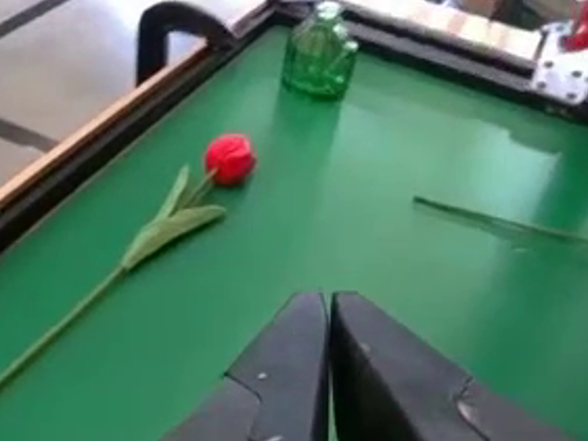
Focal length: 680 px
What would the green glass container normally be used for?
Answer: Holding flowers or liquid
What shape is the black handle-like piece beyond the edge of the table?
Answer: A curved arch
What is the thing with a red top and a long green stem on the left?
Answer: It is a red tulip, probably an artificial one.
Do you know how wide the small green vase near (x=321, y=51) is? A rough figure will do.
Answer: The small green vase near (x=321, y=51) is roughly 6 cm across.
